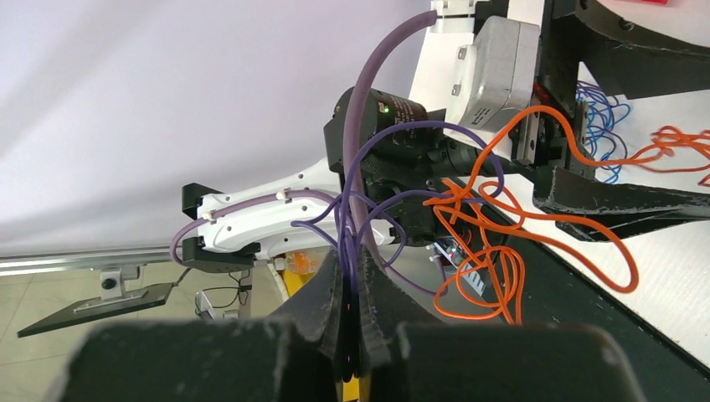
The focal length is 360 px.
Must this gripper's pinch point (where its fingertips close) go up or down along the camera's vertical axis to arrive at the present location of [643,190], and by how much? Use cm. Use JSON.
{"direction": "up", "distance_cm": 2.2}

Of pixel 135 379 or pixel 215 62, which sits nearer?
pixel 135 379

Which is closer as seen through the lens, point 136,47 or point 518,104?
point 518,104

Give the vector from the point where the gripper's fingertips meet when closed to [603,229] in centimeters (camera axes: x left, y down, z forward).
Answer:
(-15.0, 0.0, 6.2)

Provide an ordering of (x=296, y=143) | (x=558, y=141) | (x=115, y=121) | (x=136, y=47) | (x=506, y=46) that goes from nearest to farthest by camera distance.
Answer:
(x=506, y=46), (x=558, y=141), (x=136, y=47), (x=115, y=121), (x=296, y=143)

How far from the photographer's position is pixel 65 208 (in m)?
0.681

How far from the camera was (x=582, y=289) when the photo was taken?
1.358 feet

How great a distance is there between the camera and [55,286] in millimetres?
1915

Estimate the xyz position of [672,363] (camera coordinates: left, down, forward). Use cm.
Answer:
(-30.4, 15.6, 33.6)

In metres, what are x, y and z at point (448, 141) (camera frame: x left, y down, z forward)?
(-0.070, -0.043, 0.263)

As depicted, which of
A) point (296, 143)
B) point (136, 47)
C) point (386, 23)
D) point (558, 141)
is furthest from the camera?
point (296, 143)

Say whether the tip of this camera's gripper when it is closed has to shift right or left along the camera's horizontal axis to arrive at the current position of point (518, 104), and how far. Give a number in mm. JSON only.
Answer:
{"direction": "right", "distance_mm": 77}

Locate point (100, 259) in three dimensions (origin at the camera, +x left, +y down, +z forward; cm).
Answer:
(51.0, 12.2, 72.4)

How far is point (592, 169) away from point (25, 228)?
2.931ft

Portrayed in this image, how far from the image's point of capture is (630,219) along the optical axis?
21.1 cm

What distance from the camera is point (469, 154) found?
257 millimetres

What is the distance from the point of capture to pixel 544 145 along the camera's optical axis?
0.224m

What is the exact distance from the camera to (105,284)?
0.721 m

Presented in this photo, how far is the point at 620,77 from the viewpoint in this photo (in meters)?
0.231

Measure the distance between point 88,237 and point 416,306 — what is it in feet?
2.789

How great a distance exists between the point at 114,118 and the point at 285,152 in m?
0.314

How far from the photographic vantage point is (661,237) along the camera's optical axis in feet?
1.122

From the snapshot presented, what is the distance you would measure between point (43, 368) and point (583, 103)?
2.234m

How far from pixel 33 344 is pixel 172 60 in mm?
1829

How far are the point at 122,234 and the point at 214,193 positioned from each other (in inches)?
19.29

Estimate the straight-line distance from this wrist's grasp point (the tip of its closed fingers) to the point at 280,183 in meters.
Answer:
0.237

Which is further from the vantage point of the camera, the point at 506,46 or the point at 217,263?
the point at 217,263
